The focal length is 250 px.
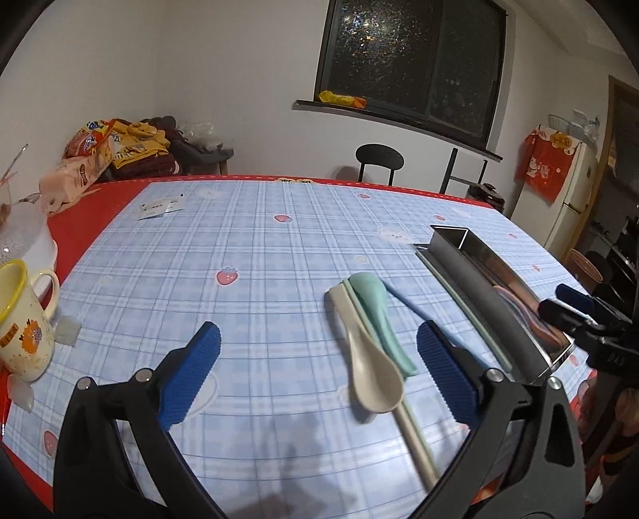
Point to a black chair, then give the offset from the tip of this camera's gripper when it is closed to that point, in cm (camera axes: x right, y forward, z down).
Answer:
(380, 160), offset (30.2, 100.6, -51.3)

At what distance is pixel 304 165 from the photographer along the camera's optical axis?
4.144ft

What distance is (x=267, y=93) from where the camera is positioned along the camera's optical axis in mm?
1007

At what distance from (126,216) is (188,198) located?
0.128 m

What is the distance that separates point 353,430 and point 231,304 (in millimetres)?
161

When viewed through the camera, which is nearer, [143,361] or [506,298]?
[143,361]

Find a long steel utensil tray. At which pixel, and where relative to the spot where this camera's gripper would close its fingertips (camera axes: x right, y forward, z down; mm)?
(475, 280), offset (203, 142, -4)

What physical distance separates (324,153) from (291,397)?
1.273m

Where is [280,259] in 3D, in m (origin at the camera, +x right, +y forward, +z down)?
(-0.048, 0.303, 0.004)

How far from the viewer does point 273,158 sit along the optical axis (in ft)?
3.963

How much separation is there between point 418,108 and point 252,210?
1.446 metres

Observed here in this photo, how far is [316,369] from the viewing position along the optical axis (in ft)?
0.613

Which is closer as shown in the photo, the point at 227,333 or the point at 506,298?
the point at 227,333

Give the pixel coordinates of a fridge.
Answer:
(571, 200)

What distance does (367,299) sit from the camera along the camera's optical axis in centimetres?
24.9

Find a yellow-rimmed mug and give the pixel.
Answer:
(22, 319)

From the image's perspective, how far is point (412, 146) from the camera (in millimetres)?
1307

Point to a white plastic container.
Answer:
[24, 236]

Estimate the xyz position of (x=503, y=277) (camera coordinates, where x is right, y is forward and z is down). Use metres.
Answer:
(0.284, 0.301, 0.033)

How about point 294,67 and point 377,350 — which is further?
point 294,67

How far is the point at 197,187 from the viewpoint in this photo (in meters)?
0.462

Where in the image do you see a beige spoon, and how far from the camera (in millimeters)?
[374, 375], 181 millimeters

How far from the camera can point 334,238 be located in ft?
1.194
